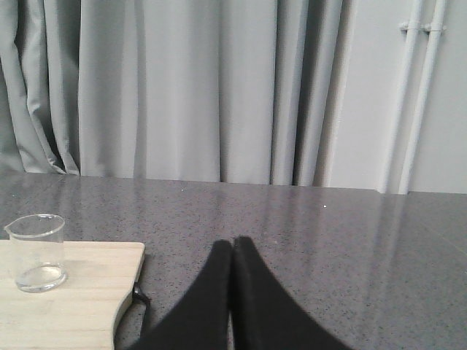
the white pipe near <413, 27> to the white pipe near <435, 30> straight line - 4.9 cm
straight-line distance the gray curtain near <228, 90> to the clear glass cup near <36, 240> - 50.7 cm
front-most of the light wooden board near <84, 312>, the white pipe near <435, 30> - The light wooden board
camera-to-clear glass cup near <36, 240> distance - 33.3 cm
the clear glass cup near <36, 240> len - 7.5 cm
